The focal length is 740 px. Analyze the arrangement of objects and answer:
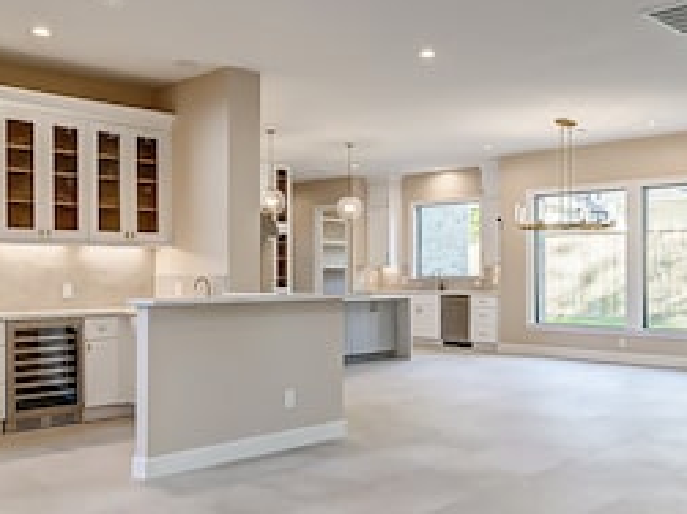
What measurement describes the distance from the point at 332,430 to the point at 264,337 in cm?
94

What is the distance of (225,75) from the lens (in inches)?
257

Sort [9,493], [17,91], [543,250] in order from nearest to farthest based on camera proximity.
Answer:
[9,493], [17,91], [543,250]

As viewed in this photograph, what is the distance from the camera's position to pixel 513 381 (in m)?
8.37

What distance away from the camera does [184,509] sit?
12.9 ft

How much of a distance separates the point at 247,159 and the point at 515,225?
5.67 meters

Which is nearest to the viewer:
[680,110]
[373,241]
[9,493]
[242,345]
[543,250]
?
[9,493]

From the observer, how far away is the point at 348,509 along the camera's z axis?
390cm

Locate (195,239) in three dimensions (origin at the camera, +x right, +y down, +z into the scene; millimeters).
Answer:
(-1336, -156, 6835)

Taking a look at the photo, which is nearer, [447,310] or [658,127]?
[658,127]

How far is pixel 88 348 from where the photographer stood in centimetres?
623

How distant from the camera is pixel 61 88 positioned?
6640 millimetres

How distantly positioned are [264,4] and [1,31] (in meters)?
2.15

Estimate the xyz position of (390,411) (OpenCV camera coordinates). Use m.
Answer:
(0.43, 1.39, 6.62)

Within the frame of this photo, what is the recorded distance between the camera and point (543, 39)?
566cm

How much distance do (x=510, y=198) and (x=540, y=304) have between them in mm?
1690

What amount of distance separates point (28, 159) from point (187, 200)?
1375 mm

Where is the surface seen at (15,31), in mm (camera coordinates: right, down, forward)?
(-2430, -1675, 5637)

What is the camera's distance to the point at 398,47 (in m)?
5.89

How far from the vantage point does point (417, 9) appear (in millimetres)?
5003

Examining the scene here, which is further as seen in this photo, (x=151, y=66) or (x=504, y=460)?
(x=151, y=66)

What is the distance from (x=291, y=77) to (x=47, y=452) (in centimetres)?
374
